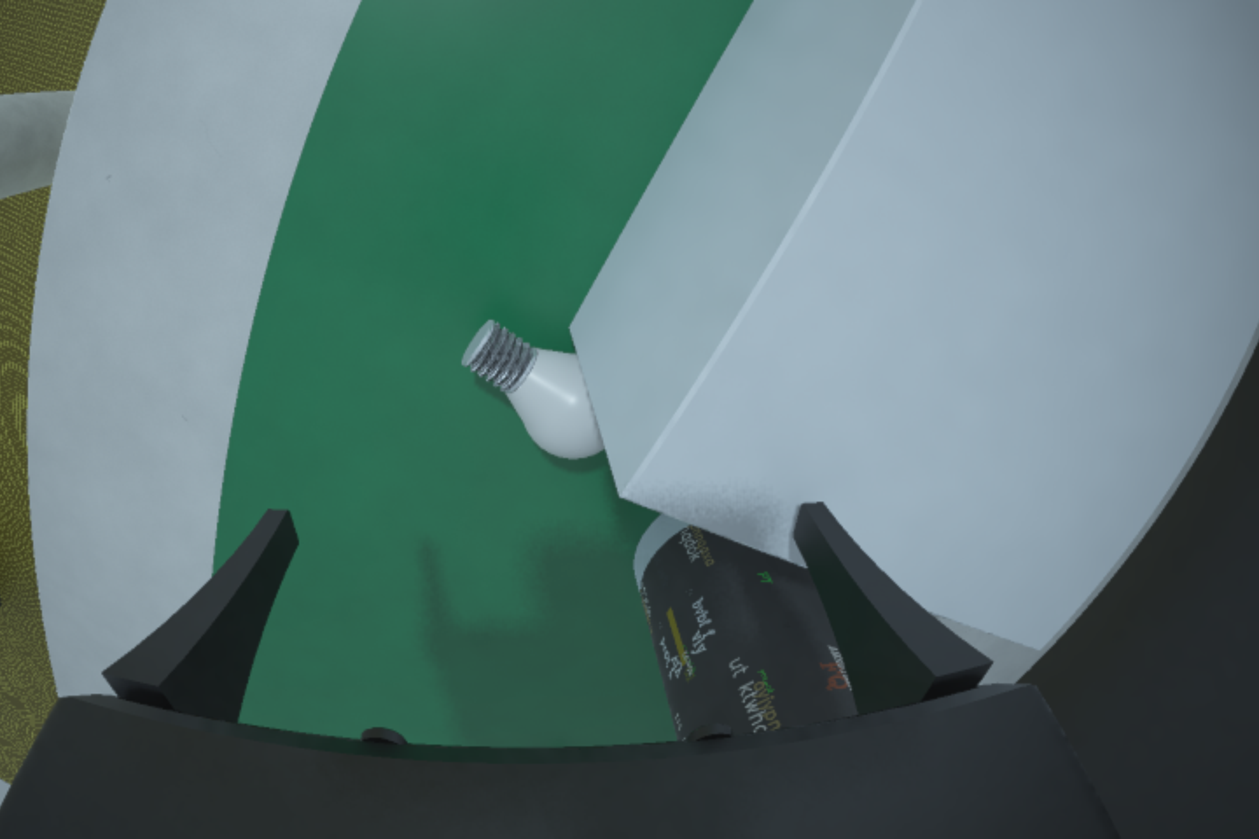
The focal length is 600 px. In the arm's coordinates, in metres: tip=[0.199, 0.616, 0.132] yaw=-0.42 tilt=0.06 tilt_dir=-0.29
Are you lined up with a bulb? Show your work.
Bulb: pixel (539, 390)
Where the gripper would land: (530, 376)
Error right in the image ≈ 0.002 m
Error up in the image ≈ -0.004 m
Image right, in the arm's axes = (cos(yaw), sin(yaw)) = (cos(-0.42), sin(-0.42)) = (0.913, -0.408)
Image up, in the arm's axes = (-sin(yaw), cos(yaw)) = (0.408, 0.913)
Move = error right · image right + error up · image up = 0.002 · (0.913, -0.408) + (-0.004) · (0.408, 0.913) = (0.000, -0.004) m
Target = tip + move = (0.199, 0.616) + (0.000, -0.004) = (0.199, 0.612) m
Distance to move = √(0.000² + (-0.004)²) = 0.004 m
Lined up (within 0.02 m)? 0.004 < 0.02, so yes
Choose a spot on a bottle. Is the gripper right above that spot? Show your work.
Bottle: pixel (737, 633)
Where the gripper would land: (530, 376)
Error right in the image ≈ 0.059 m
Error up in the image ≈ -0.066 m
Image right, in the arm's axes = (cos(yaw), sin(yaw)) = (cos(-0.42), sin(-0.42)) = (0.913, -0.408)
Image up, in the arm's axes = (-sin(yaw), cos(yaw)) = (0.408, 0.913)
Move = error right · image right + error up · image up = 0.059 · (0.913, -0.408) + (-0.066) · (0.408, 0.913) = (0.027, -0.084) m
Target = tip + move = (0.199, 0.616) + (0.027, -0.084) = (0.226, 0.532) m
Distance to move = √(0.027² + (-0.084)²) = 0.088 m
Lined up (within 0.02 m)? 0.088 ≥ 0.02, so no
